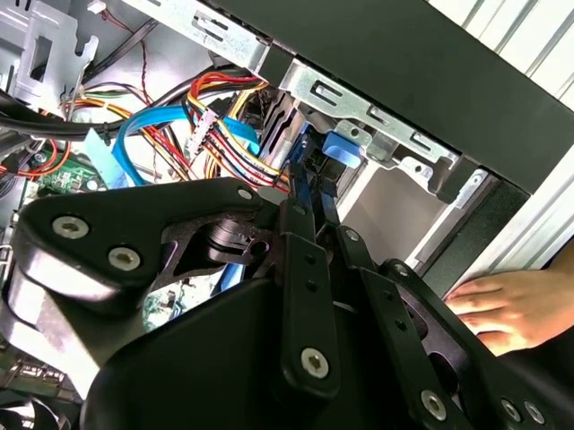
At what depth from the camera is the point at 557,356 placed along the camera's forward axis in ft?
1.540

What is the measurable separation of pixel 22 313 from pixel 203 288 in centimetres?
29.0

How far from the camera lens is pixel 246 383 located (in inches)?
2.47

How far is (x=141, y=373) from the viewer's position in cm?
5.6

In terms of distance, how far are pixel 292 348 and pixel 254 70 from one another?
10.1cm

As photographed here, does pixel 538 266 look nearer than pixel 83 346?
No

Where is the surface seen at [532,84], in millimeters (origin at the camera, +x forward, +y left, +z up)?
(136, -96, 50)

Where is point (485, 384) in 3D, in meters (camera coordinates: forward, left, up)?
(0.081, -0.046, -0.040)

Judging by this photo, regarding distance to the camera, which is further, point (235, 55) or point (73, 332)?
point (235, 55)

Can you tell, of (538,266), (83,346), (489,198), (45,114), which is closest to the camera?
(83,346)

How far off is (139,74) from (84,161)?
0.289 feet

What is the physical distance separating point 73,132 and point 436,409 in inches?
9.56

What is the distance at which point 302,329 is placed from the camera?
0.070 meters

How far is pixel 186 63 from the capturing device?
272 millimetres

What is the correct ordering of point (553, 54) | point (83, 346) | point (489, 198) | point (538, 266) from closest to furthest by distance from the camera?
point (83, 346)
point (489, 198)
point (553, 54)
point (538, 266)

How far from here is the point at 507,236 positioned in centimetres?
38.6

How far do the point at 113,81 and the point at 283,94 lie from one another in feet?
0.440

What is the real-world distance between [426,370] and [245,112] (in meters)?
0.225

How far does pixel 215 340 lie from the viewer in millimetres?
68

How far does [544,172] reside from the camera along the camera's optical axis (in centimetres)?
15.3

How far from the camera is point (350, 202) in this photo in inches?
6.85

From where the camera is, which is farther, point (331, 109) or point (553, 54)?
point (553, 54)

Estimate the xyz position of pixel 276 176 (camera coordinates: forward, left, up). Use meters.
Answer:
(0.156, 0.004, 0.016)
